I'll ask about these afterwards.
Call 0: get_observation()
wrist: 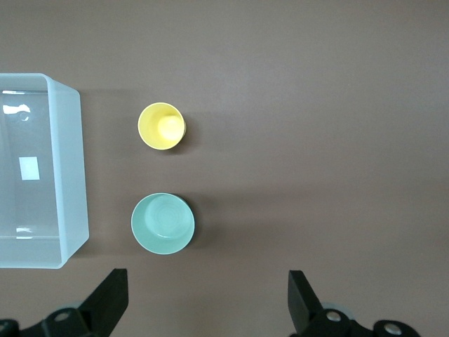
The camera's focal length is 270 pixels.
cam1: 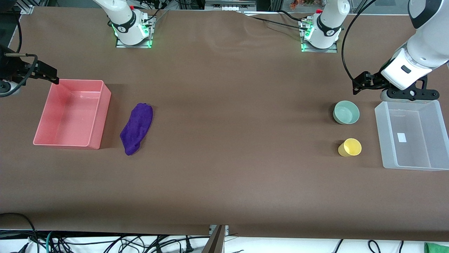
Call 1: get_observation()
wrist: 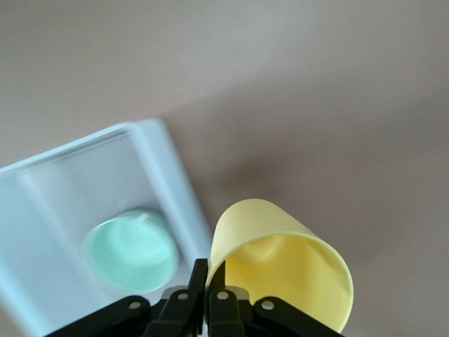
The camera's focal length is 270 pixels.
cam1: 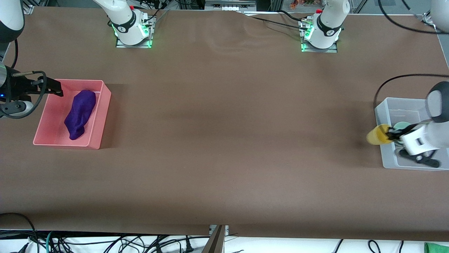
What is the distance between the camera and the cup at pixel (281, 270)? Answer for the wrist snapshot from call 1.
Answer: 20.1 cm.
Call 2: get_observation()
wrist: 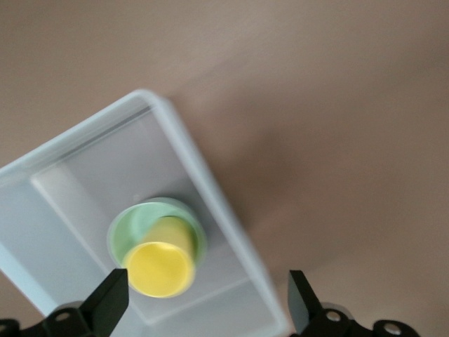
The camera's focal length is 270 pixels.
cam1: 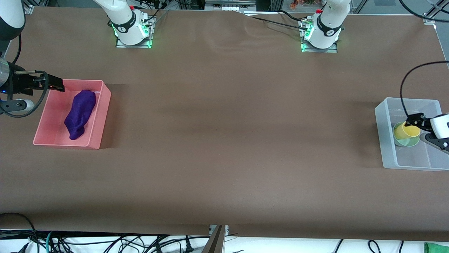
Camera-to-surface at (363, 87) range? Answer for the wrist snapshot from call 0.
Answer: 50.9 cm.
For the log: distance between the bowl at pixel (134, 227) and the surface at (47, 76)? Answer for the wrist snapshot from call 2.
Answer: 22.0 cm.
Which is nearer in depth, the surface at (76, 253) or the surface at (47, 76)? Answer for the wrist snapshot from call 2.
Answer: The surface at (47, 76).
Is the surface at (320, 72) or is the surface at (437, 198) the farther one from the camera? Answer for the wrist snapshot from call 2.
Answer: The surface at (437, 198).
